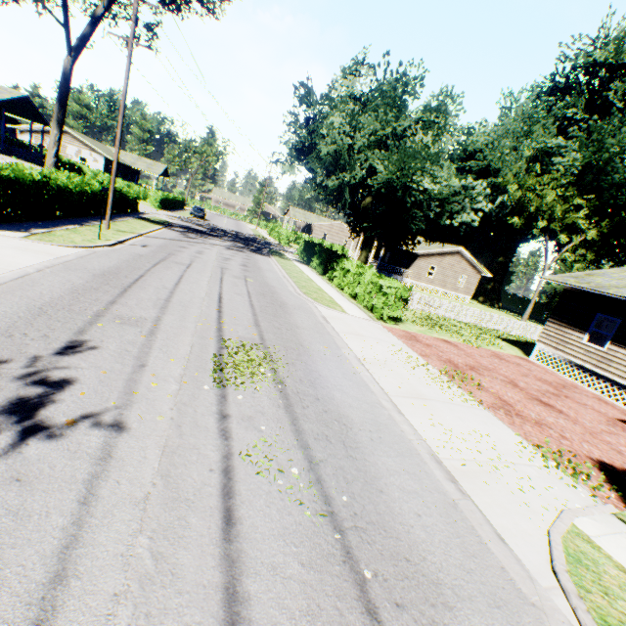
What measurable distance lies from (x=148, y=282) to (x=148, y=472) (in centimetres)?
832

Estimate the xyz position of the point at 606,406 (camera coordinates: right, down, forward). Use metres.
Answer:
(12.27, 3.90, 13.06)

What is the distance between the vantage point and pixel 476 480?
17.8 ft

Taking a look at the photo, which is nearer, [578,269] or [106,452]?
[106,452]

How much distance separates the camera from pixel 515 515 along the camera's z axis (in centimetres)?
488

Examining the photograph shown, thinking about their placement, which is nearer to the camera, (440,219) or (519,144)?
(440,219)

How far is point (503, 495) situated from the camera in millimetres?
5262

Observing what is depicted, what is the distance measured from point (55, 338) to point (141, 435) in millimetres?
3135

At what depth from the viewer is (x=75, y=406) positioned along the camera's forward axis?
4367 mm

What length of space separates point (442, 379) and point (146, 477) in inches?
340

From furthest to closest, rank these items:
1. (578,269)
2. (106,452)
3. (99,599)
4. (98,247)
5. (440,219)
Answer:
(578,269)
(440,219)
(98,247)
(106,452)
(99,599)

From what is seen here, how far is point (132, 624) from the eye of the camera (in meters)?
2.43

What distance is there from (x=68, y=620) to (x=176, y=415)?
260 cm

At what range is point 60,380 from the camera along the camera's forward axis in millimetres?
4781

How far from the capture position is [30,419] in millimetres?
3947

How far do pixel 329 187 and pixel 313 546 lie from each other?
58.9 feet

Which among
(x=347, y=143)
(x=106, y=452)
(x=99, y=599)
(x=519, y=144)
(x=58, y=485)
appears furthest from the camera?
(x=519, y=144)

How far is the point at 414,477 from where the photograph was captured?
5.06 meters

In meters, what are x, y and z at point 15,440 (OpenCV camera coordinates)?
(-3.43, 1.47, 3.60)

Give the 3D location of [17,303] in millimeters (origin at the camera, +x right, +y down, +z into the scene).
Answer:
(-6244, -196, 6605)

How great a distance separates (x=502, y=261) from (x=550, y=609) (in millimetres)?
59542

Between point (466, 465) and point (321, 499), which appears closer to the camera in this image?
point (321, 499)

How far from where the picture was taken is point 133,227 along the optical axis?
2017cm
